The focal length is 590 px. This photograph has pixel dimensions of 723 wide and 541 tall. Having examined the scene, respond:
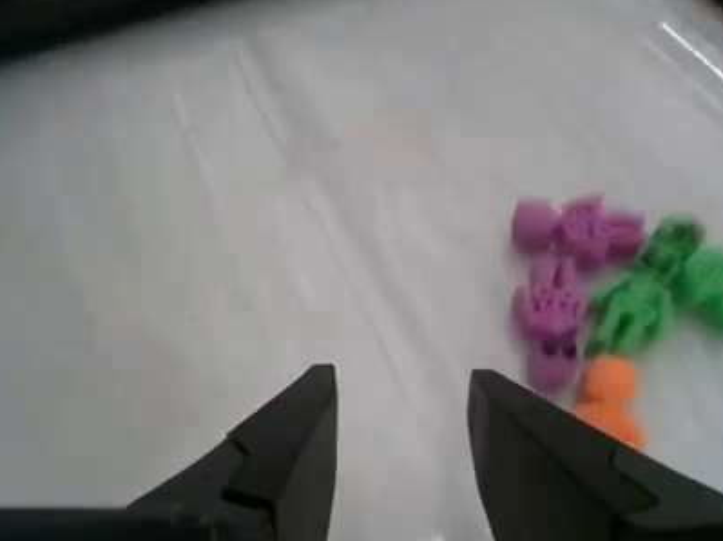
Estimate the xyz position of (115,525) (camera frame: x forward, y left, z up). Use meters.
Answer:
(0.034, 0.015, -0.015)

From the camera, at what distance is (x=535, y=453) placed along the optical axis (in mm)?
76

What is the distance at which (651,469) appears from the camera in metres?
0.068

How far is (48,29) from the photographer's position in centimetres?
24.5

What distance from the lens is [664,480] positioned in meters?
0.065

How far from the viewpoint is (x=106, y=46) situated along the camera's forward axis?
248 millimetres

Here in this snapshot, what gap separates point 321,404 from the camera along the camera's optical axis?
0.087m

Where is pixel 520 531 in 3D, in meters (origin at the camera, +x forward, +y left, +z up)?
(0.081, -0.022, -0.036)

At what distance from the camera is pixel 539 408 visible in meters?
0.087

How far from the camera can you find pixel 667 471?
67mm

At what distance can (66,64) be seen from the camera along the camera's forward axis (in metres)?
0.241

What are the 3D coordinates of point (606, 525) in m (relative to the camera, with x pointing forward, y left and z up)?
(0.060, -0.025, -0.026)
